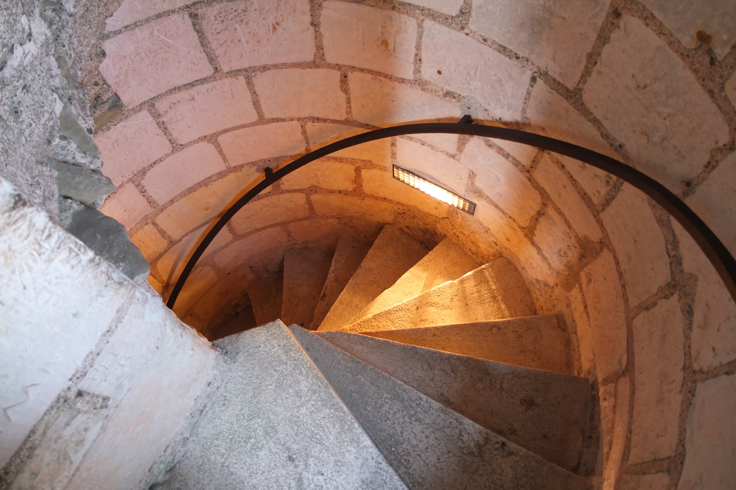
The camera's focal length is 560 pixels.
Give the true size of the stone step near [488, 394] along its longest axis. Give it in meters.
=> 0.984 m
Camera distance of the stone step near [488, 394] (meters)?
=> 1.856 m
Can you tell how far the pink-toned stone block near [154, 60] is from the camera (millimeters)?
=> 1889 mm
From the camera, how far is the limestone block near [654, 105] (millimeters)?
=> 1384 mm
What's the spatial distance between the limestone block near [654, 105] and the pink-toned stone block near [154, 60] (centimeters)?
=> 153.6 cm
